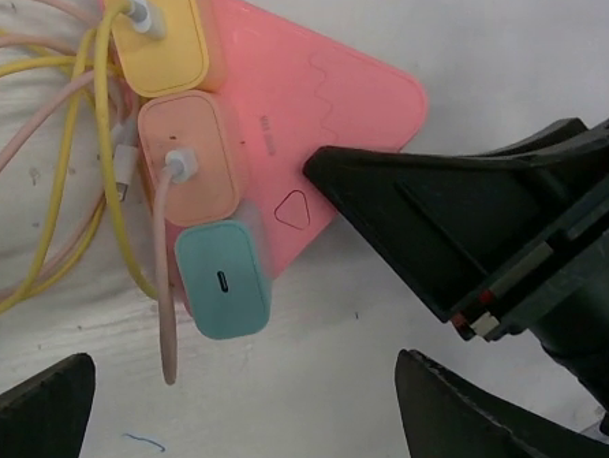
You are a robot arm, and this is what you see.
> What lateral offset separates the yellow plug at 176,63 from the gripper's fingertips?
2.0 cm left
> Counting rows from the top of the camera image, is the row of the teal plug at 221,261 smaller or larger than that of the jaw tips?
Smaller
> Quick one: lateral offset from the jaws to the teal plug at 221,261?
0.9 cm left
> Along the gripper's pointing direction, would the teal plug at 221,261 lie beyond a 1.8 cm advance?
Yes
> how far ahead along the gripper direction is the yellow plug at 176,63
Approx. 7.0 cm
